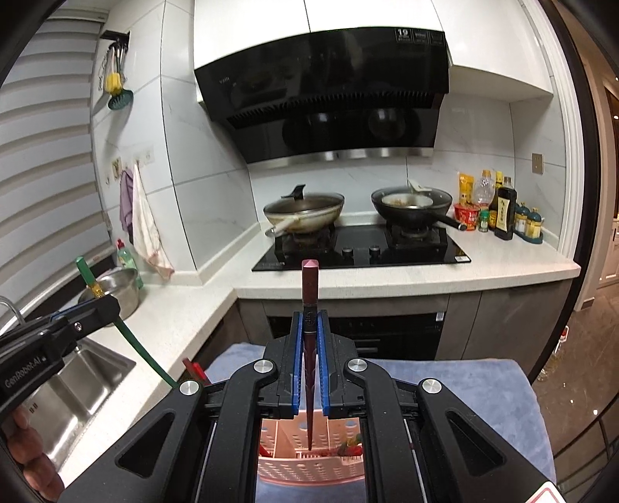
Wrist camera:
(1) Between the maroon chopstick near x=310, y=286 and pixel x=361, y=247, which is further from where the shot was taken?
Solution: Pixel x=361, y=247.
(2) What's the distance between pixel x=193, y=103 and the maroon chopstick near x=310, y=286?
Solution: About 944 mm.
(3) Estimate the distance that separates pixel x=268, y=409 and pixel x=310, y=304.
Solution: About 54 mm.
